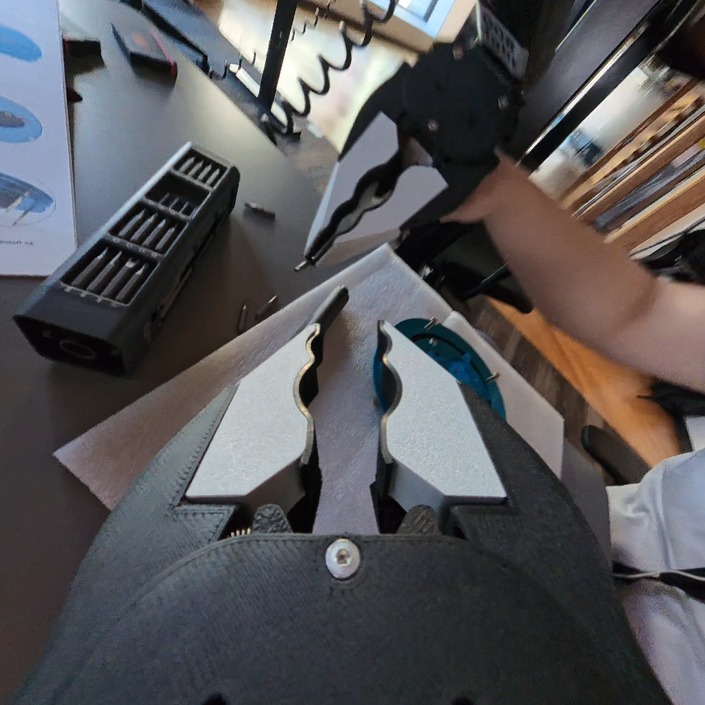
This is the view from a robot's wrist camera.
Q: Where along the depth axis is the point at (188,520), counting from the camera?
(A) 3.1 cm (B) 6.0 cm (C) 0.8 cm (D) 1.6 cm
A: B
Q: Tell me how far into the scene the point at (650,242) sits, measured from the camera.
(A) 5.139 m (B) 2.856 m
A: B
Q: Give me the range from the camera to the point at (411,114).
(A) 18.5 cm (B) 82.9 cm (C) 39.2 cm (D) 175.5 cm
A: A
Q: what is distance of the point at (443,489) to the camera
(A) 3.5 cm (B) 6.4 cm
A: B
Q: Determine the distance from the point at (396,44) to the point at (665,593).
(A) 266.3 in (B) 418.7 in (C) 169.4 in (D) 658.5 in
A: A
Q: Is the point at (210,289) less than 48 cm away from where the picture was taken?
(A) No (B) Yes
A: B
